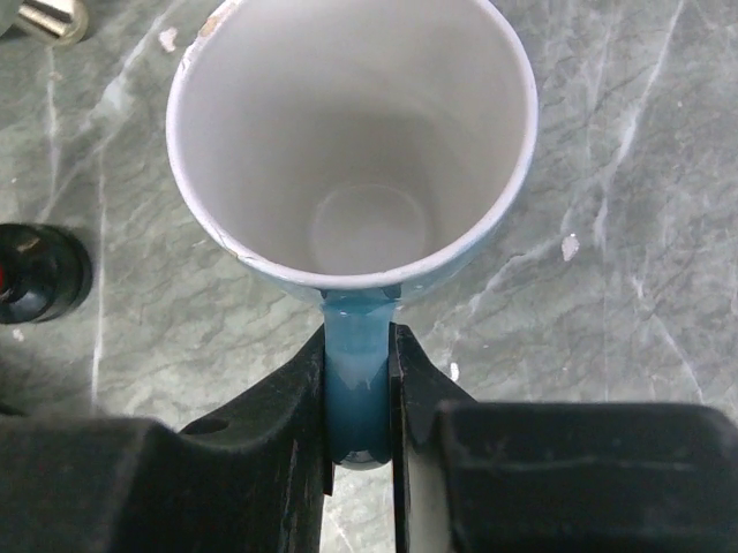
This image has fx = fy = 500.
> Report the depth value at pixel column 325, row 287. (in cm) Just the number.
10.1
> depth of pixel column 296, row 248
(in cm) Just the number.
16.0
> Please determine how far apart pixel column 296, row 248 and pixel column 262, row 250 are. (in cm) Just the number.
3.7
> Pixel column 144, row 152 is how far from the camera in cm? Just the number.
21.5
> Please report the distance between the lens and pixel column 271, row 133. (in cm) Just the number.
14.0
